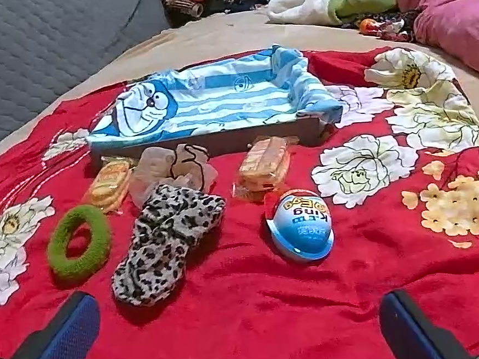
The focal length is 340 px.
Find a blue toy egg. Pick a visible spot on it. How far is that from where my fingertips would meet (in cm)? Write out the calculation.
Where the fingertips would meet: pixel (245, 288), depth: about 12.9 cm
Blue toy egg: pixel (301, 227), depth: about 23.3 cm
Ahead = object depth - fingertip depth = 23.3 - 12.9 = 10.4 cm
Right of the fingertips: about 4.0 cm
Down from the fingertips: about -1.4 cm
Straight-line distance = sqrt(ahead^2 + right^2 + down^2) = sqrt(10.4^2 + 4.0^2 + (-1.4)^2) = 11.2 cm
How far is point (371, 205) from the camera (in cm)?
27.4
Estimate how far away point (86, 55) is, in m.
1.109
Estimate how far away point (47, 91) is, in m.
0.922
